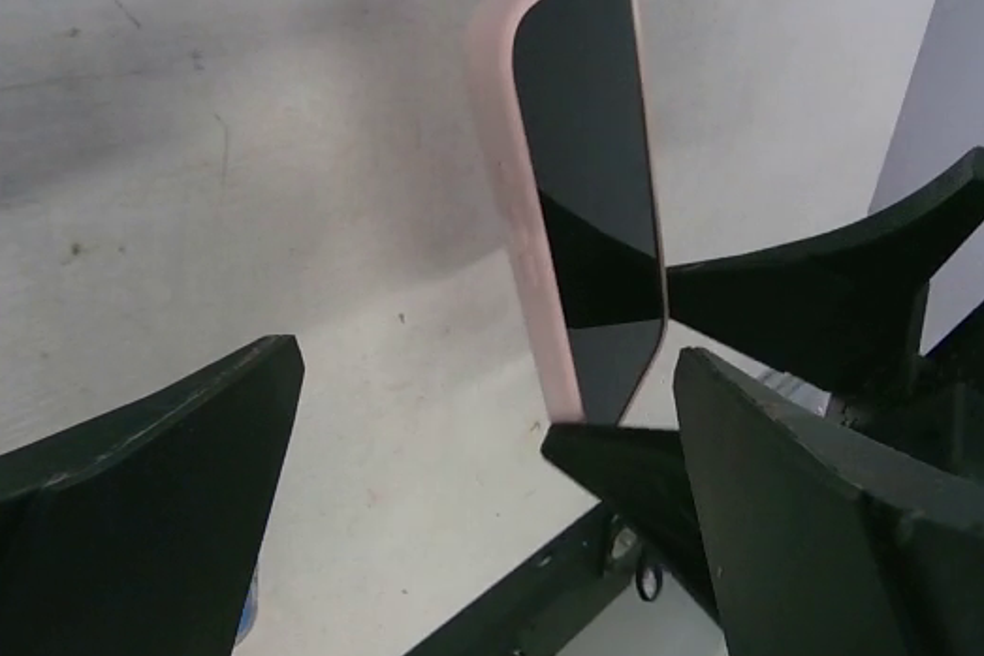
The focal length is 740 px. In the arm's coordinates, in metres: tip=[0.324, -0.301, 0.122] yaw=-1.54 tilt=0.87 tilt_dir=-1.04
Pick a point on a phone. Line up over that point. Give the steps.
Phone: at (554, 38)
Where the gripper would land: (238, 206)
Gap right in the picture ≈ 0.046 m
Gap up in the picture ≈ 0.052 m
Picture right, in the arm's axes = (cos(yaw), sin(yaw)) = (cos(-1.54), sin(-1.54)) = (0.031, -1.000)
Picture up, in the arm's axes = (-sin(yaw), cos(yaw)) = (1.000, 0.031)
Move = gap right · picture right + gap up · picture up = 0.046 · (0.031, -1.000) + 0.052 · (1.000, 0.031) = (0.053, -0.044) m
New position = tip + move = (0.324, -0.301) + (0.053, -0.044) = (0.377, -0.345) m
Distance to move = √(0.053² + (-0.044)²) = 0.069 m
Lined up before the move (within 0.02 m)? 0.069 ≥ 0.02, so no
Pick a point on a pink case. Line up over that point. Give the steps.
Pink case: at (495, 23)
Where the gripper would land: (238, 206)
Gap right in the picture ≈ 0.026 m
Gap up in the picture ≈ 0.058 m
Picture right, in the arm's axes = (cos(yaw), sin(yaw)) = (cos(-1.54), sin(-1.54)) = (0.031, -1.000)
Picture up, in the arm's axes = (-sin(yaw), cos(yaw)) = (1.000, 0.031)
Move = gap right · picture right + gap up · picture up = 0.026 · (0.031, -1.000) + 0.058 · (1.000, 0.031) = (0.059, -0.024) m
New position = tip + move = (0.324, -0.301) + (0.059, -0.024) = (0.383, -0.325) m
Distance to move = √(0.059² + (-0.024)²) = 0.064 m
Lined up before the move (within 0.02 m)? 0.064 ≥ 0.02, so no
